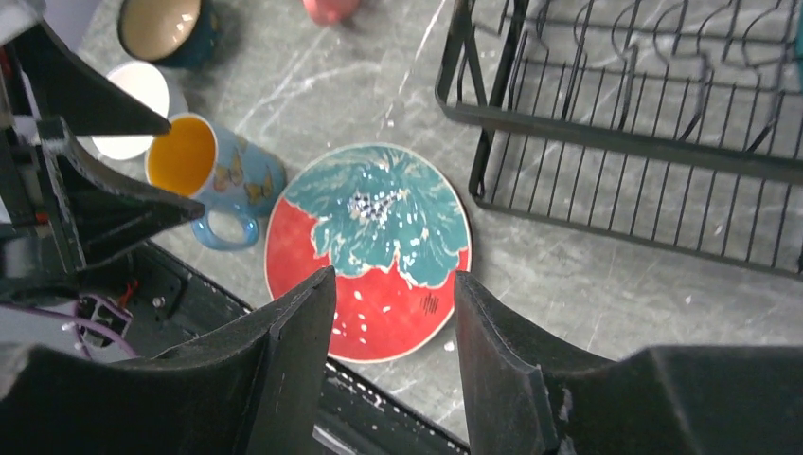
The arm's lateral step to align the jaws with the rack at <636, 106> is 0.223 m to the right.
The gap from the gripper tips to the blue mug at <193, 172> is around 0.350 m.
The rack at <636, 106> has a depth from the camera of 0.390 m.
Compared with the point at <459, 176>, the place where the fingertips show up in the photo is lower.
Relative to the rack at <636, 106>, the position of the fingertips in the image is lower.
